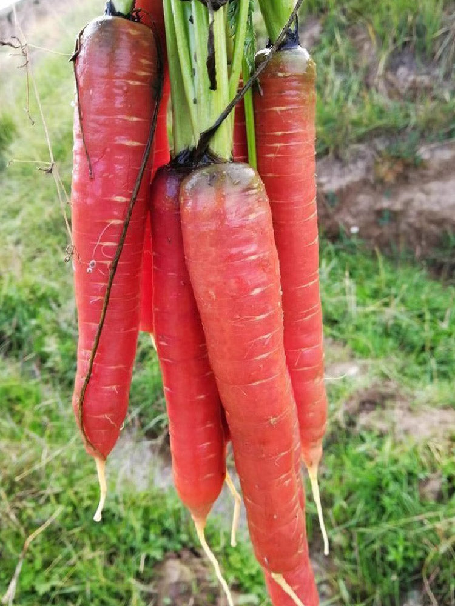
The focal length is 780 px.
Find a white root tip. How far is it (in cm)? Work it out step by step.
Location: (318, 505)
Opposite edges: (312, 466), (327, 555)
Span in pixels = sqrt((327 - 312)^2 + (555 - 466)^2) = 90 px
Actual span ≈ 5.1 cm
Depth = focal length * actual span / span in pixels = 780 * 5.1 / 90 = 44.2 cm
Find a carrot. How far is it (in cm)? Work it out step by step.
Location: (295, 232)
Opposite edges: (284, 50), (327, 548)
Span in pixels = sqrt((327 - 284)^2 + (548 - 50)^2) = 500 px
Actual span ≈ 25.1 cm
Depth = focal length * actual span / span in pixels = 780 * 25.1 / 500 = 39.2 cm
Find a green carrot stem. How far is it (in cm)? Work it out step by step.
Location: (221, 90)
Opposite edges: (220, 9), (221, 157)
Span in pixels = sqrt((221 - 220)^2 + (157 - 9)^2) = 148 px
Actual span ≈ 6.3 cm
Depth = focal length * actual span / span in pixels = 780 * 6.3 / 148 = 33.2 cm
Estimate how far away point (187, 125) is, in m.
0.347
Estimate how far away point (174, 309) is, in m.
0.379
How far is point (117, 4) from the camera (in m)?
0.333
